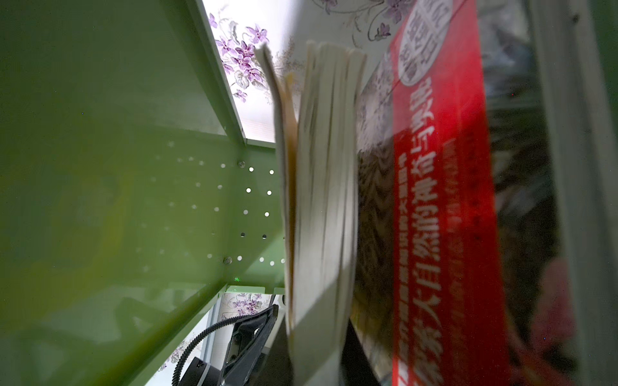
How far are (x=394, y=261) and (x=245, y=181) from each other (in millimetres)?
260

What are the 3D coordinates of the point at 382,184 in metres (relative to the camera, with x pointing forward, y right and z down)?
(0.122, 0.039, -0.004)

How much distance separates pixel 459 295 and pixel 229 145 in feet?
0.89

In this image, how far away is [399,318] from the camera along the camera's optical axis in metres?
0.09

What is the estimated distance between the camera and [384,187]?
118 millimetres

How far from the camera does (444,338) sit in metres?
0.07

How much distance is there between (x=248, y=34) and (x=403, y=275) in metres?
0.28

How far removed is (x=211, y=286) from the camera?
0.24m

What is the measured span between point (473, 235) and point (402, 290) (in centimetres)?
4.2

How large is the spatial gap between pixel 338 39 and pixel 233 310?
31.72 inches

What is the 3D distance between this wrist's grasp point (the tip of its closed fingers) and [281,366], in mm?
31

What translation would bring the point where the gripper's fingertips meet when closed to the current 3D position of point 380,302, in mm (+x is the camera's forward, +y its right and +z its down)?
(15, 35, 2)

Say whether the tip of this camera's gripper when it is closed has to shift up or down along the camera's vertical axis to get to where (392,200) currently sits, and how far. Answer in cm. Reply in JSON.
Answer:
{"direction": "up", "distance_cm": 4.6}

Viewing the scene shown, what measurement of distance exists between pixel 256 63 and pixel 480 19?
0.27 meters

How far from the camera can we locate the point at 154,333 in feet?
0.43

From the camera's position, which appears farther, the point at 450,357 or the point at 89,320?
the point at 89,320

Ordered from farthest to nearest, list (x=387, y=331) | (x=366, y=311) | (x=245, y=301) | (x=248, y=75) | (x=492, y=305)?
(x=245, y=301), (x=248, y=75), (x=366, y=311), (x=387, y=331), (x=492, y=305)

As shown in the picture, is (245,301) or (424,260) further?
(245,301)

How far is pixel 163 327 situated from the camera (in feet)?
0.47

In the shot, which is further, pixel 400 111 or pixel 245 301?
pixel 245 301

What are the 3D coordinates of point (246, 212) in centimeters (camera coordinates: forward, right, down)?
(31.1, -9.6, 2.8)

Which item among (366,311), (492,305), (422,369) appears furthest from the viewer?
(366,311)

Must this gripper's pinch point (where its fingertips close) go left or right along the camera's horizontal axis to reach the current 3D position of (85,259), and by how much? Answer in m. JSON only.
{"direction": "left", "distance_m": 0.085}

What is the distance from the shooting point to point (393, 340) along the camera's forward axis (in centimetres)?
9.5

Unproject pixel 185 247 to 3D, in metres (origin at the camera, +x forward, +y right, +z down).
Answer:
(0.172, -0.101, 0.041)

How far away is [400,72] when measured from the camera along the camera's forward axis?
112 millimetres

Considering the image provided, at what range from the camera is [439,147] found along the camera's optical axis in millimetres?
78
